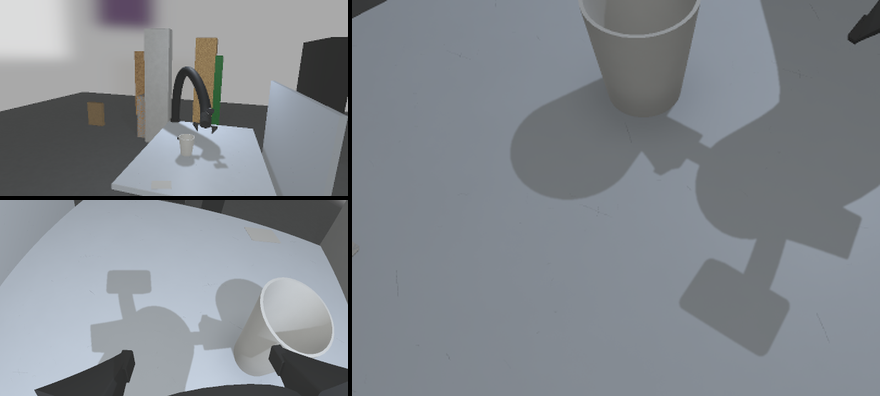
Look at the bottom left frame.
<question>How far does the hand need to go straight ahead to be even with the cup at (289, 322)?</question>
<answer>Roughly 10 centimeters.</answer>
<question>Looking at the image, how far left or right of the fingertips is the cup at (289, 322)?</question>
<answer>Best guess: 12 centimeters right.</answer>
